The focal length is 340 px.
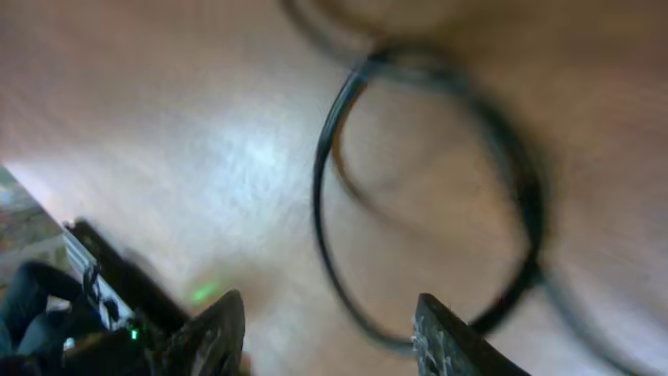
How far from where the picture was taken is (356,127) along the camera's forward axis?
16.6 cm

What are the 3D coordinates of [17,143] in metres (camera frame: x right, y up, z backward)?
(-0.478, 0.066, -0.511)

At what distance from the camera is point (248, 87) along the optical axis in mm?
200

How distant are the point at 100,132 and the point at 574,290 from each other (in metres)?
0.39

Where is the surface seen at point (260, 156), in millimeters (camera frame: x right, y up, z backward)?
(-44, 19, -210)

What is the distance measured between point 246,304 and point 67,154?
0.32 meters

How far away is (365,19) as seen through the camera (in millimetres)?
148

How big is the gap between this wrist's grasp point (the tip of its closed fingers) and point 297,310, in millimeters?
146

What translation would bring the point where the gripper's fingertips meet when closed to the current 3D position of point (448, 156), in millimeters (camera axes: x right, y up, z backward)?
(50, 48, -49)

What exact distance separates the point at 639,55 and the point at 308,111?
131mm

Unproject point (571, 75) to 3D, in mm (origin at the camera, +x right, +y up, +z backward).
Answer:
(81, 37, -112)

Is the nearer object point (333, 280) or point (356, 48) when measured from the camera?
point (356, 48)

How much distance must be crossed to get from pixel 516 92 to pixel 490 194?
4.1 centimetres

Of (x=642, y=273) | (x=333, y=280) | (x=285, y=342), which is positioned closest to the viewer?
(x=642, y=273)

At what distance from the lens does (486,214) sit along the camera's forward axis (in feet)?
0.46

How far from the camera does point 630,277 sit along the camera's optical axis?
118 millimetres

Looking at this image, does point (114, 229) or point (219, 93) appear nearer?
point (219, 93)

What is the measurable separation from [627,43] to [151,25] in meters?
0.27

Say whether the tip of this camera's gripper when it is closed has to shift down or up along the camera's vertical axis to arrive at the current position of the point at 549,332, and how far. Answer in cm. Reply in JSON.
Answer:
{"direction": "down", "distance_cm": 2.5}

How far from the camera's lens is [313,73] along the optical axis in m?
0.17

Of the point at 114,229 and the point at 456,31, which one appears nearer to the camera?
the point at 456,31

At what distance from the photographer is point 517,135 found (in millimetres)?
127

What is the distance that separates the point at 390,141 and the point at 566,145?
0.07 m

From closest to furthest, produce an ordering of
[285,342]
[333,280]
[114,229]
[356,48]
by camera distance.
[356,48] → [333,280] → [285,342] → [114,229]

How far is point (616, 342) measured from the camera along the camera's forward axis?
126mm

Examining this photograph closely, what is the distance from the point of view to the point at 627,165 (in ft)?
0.36

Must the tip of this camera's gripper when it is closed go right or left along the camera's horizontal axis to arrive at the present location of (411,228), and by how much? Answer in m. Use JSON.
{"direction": "right", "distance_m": 0.039}
